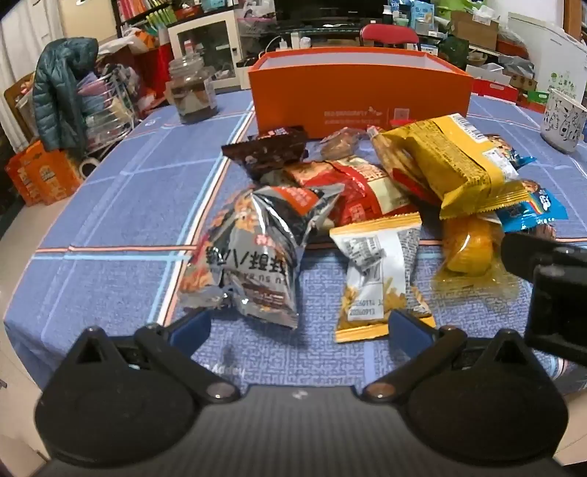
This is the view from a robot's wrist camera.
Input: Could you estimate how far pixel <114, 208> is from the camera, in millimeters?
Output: 284 mm
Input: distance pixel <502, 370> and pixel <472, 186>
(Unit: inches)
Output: 4.9 in
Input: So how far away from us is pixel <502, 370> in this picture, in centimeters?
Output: 5.5 cm
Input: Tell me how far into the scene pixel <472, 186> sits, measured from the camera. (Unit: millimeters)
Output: 145 mm
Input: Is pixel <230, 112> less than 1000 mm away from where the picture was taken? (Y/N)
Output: Y
